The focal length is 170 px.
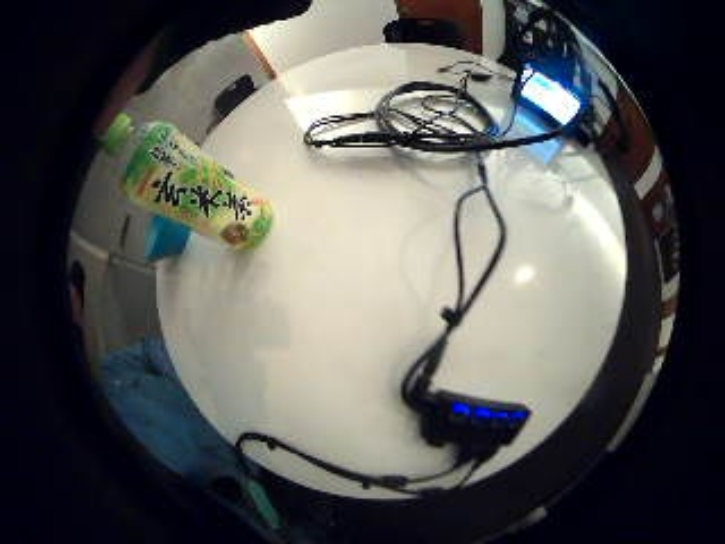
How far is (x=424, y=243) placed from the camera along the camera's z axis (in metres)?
0.136

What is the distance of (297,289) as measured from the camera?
15.1 cm

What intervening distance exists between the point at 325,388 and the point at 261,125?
474 millimetres

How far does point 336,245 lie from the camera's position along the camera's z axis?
153 mm

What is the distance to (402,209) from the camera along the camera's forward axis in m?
0.148

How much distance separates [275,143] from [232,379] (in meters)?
0.352

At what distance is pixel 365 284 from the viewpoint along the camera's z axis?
138 millimetres

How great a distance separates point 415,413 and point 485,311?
0.096 m

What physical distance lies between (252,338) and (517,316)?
0.246 metres

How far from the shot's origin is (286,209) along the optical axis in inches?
7.00

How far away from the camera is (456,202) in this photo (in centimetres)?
13.8

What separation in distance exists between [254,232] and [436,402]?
0.221 m

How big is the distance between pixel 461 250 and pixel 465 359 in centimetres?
8.5

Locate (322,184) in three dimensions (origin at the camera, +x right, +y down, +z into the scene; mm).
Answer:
(-50, -86, 176)

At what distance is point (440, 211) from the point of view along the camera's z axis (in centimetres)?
13.9

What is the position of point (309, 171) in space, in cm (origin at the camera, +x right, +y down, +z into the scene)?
(-7.2, -11.1, 18.7)

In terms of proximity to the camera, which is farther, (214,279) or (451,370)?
(214,279)

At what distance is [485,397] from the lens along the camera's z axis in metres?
0.090

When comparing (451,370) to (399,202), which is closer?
(451,370)

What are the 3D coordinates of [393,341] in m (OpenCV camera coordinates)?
(0.019, 0.060, 0.122)

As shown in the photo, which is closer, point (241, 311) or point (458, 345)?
point (458, 345)
